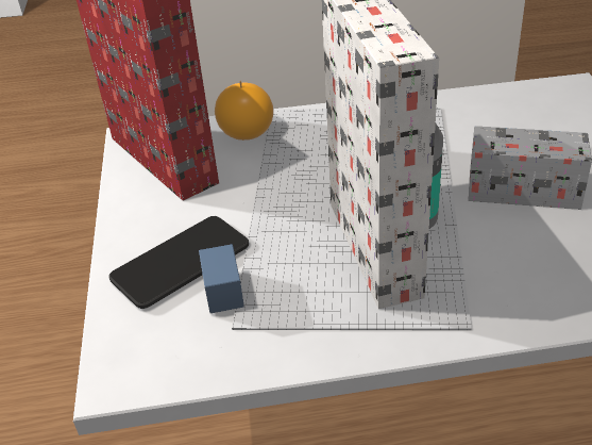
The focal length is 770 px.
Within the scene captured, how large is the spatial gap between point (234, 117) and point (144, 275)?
0.277 m

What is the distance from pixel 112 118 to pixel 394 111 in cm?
53.9

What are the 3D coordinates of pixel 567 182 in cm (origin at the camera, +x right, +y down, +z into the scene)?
(32.9, -4.8, 91.9)

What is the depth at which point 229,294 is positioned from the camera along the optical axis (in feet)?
2.720

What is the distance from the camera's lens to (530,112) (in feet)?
3.669

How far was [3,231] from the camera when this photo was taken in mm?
2102

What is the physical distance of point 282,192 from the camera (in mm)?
1002

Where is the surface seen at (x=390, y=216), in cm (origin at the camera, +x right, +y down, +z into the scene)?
(9.3, -0.6, 75.1)

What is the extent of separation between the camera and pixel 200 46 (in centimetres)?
142.9

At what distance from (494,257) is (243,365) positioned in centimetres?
31.9

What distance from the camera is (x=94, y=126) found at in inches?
97.93

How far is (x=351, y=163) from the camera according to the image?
81.7cm

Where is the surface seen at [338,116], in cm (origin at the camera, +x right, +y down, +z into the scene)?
(4.6, -11.4, 83.2)

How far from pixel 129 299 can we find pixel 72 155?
1.601 meters

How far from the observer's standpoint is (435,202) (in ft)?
2.979

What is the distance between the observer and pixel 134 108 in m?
0.997
